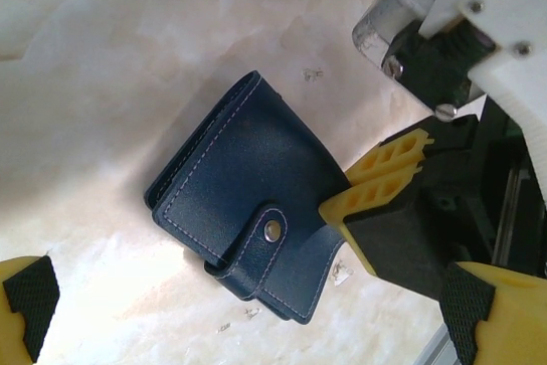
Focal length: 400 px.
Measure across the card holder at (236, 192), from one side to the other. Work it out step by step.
True size ≈ 7.9 cm
Edge pixels: (207, 270), (325, 146)
Size in pixels = √((325 − 207)² + (270 − 146)²) = 171 px
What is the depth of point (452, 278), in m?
0.09
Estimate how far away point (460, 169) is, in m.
0.13
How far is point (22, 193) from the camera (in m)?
0.14
